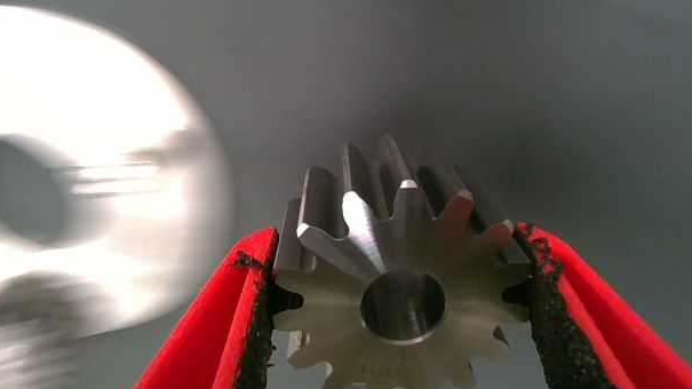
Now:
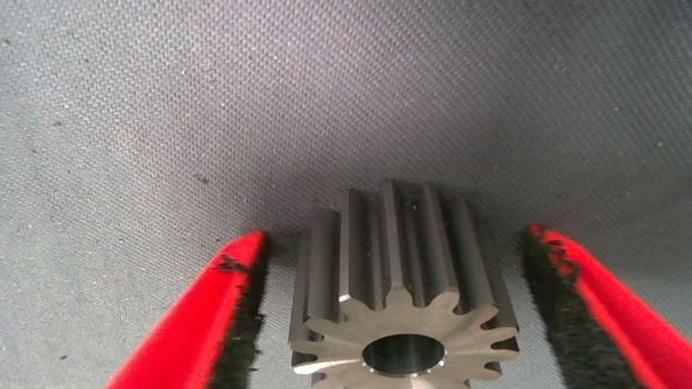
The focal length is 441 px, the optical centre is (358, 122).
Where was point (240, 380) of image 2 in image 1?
on the gripper
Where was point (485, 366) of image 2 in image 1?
on the gripper
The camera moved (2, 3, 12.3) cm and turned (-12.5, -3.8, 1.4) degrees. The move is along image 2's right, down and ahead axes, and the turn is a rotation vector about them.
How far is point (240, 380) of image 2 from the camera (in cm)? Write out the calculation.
Match in image 1: it moves with the camera, so can't triangulate
Estimated depth ≈ 7.2 cm
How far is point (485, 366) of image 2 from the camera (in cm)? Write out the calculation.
Match in image 1: it moves with the camera, so can't triangulate
Estimated depth ≈ 8.2 cm
